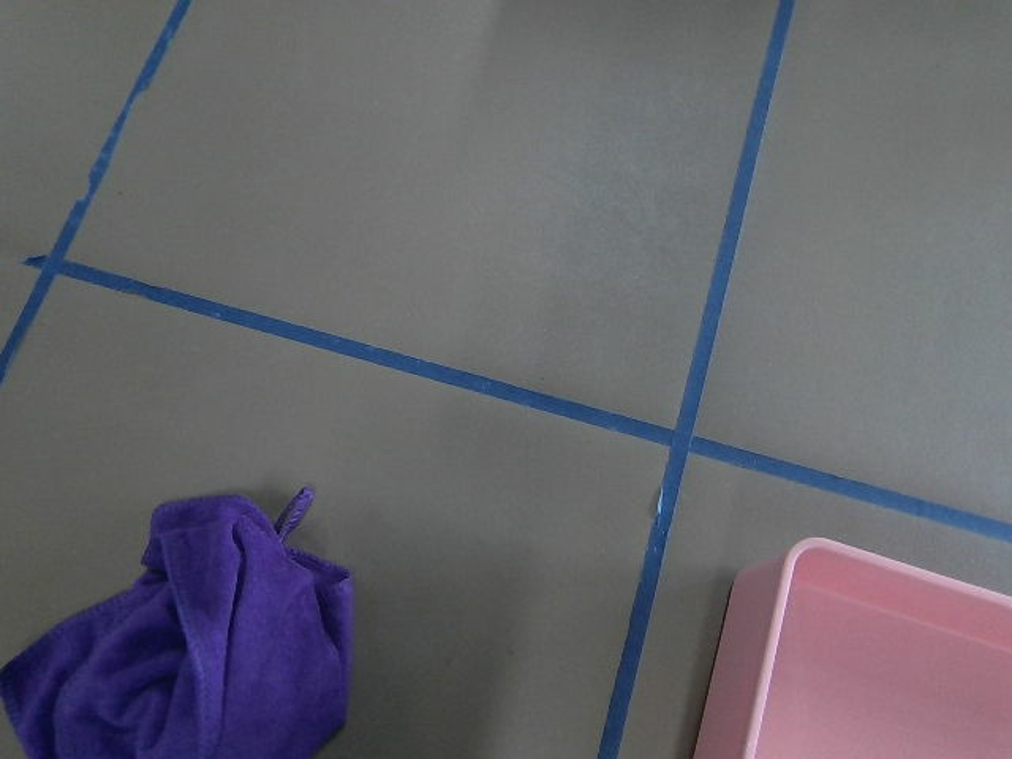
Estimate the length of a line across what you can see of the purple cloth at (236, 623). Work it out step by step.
Actual span ≈ 16.1 cm
Endpoints: (62, 623), (350, 623)
Apparent span = 350 - 62 = 288 px
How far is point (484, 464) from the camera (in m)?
0.42
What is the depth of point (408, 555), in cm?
40.8
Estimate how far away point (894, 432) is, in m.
0.42
